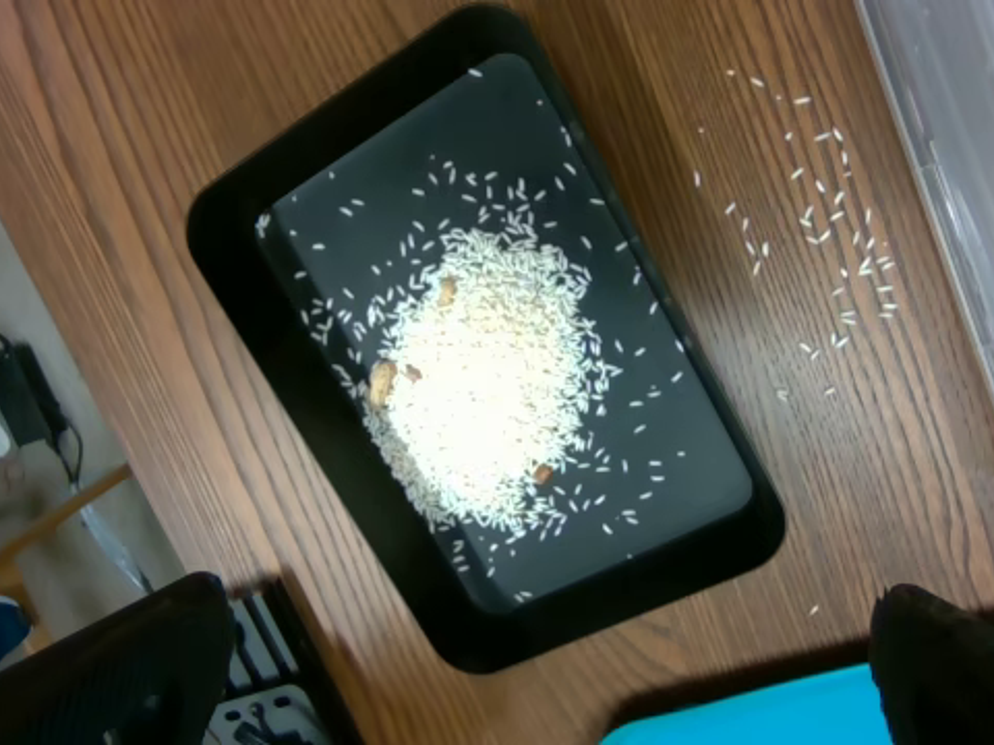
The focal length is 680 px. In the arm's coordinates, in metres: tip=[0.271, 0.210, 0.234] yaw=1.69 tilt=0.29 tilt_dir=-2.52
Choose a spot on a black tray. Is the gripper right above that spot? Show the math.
Black tray: at (458, 104)
Where the gripper would land: (623, 344)
Gap right in the picture: about -0.079 m
Gap up in the picture: about 0.111 m
Picture right, in the arm's axes = (cos(yaw), sin(yaw)) = (cos(1.69), sin(1.69)) = (-0.119, 0.993)
Picture up, in the arm's axes = (-sin(yaw), cos(yaw)) = (-0.993, -0.119)
Move = gap right * picture right + gap up * picture up = -0.079 * (-0.119, 0.993) + 0.111 * (-0.993, -0.119) = (-0.101, -0.092) m
Target = tip + move = (0.271, 0.210) + (-0.101, -0.092) = (0.170, 0.118) m
Length of the move = sqrt((-0.101)^2 + (-0.092)^2) = 0.137 m
Lined up (within 0.02 m)? 0.137 >= 0.02, so no
